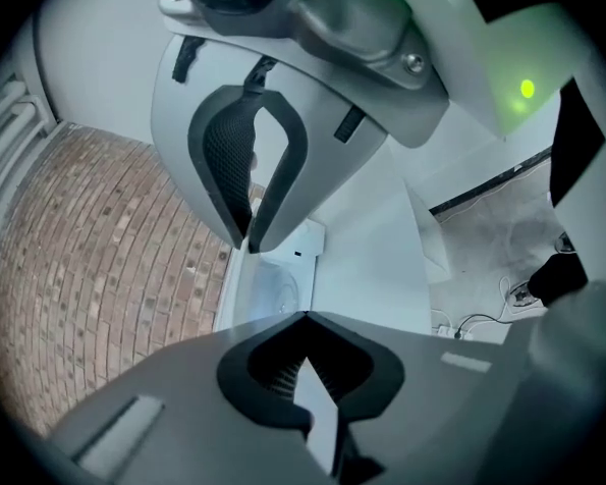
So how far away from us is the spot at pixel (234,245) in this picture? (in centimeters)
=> Maybe 10.5 cm.
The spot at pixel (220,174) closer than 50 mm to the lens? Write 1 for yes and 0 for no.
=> 0
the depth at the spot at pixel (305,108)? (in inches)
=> The depth is 2.1 in.
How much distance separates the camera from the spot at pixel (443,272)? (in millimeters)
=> 630 mm.
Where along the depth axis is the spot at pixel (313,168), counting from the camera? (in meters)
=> It's about 0.075 m away.
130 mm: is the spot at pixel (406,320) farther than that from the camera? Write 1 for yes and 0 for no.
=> 1
